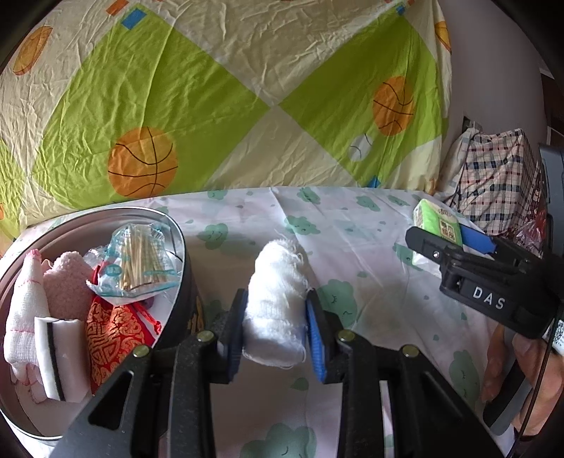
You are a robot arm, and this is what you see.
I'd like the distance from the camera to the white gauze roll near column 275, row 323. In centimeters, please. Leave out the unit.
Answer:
8.9
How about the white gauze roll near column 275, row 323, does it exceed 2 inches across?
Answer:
Nope
